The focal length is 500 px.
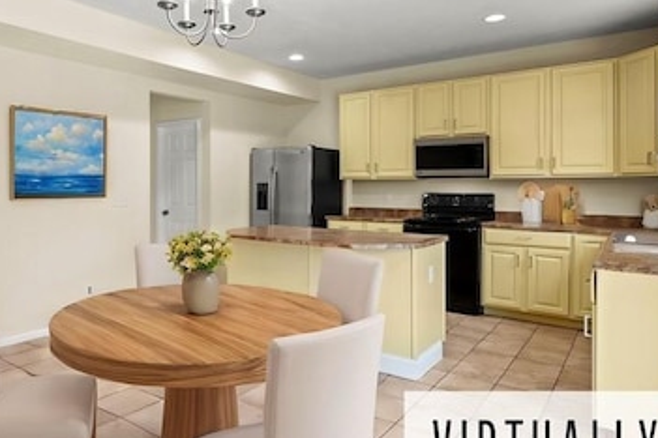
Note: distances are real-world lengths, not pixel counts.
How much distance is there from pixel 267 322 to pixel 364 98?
4318 mm

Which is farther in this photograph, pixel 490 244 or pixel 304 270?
pixel 490 244

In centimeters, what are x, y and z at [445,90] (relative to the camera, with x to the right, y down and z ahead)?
(115, -133, 528)

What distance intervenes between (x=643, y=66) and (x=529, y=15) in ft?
3.19

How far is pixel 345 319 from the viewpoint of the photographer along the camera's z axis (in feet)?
7.99

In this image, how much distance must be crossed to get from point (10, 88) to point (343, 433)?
359cm

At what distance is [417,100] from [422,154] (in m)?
0.58

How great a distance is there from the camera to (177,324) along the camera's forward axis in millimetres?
1767

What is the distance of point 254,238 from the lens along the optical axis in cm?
375

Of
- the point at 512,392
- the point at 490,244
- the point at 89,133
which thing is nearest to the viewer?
the point at 512,392

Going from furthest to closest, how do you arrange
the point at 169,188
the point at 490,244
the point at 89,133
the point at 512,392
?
1. the point at 169,188
2. the point at 490,244
3. the point at 89,133
4. the point at 512,392

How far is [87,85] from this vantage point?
13.1 ft

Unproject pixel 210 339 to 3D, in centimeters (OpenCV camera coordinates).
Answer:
(-39, 39, 161)

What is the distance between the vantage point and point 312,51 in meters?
4.96

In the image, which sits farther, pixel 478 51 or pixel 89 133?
pixel 478 51

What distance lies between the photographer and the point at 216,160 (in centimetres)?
546

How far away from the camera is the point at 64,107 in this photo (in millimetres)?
3864

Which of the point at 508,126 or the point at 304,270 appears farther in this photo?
the point at 508,126

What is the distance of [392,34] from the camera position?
449 centimetres

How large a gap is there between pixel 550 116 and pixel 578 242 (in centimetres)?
114

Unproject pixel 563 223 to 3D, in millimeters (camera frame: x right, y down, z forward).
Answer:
(2128, 22, 5037)

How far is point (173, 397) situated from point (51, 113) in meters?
2.94

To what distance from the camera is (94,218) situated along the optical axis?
4185 millimetres
